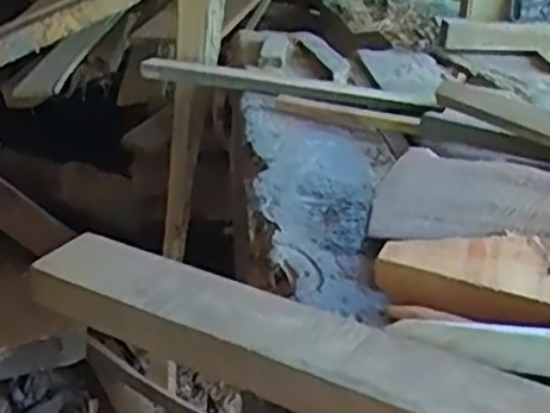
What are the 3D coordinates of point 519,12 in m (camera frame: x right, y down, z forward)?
(0.421, -0.334, 1.332)

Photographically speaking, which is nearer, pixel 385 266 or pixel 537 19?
pixel 385 266

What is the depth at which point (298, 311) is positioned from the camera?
565 millimetres

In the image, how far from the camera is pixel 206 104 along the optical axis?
1.26 metres

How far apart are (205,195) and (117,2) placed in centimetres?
36.6

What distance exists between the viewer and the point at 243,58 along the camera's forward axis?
4.300 feet

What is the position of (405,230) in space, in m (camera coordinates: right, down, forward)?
(0.121, 0.022, 0.714)

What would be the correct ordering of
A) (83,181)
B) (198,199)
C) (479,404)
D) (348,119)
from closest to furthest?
(479,404), (348,119), (198,199), (83,181)

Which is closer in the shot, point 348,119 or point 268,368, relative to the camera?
point 268,368

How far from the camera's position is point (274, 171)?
0.89 m

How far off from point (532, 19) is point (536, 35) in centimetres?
2.8

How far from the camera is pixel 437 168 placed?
80.5 centimetres

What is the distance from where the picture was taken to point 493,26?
1.34 metres

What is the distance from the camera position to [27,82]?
5.143 feet

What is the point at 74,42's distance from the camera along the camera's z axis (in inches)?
60.59

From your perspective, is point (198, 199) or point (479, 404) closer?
point (479, 404)

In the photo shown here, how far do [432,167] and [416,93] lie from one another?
389 mm

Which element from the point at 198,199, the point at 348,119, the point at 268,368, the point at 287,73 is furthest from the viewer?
the point at 198,199

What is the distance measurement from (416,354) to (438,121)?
0.53 metres

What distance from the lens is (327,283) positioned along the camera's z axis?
2.209 ft

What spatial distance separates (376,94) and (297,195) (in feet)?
1.28

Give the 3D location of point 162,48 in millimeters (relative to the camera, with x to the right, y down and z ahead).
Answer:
(-234, -329, 1589)

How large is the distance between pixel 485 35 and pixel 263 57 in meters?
0.40
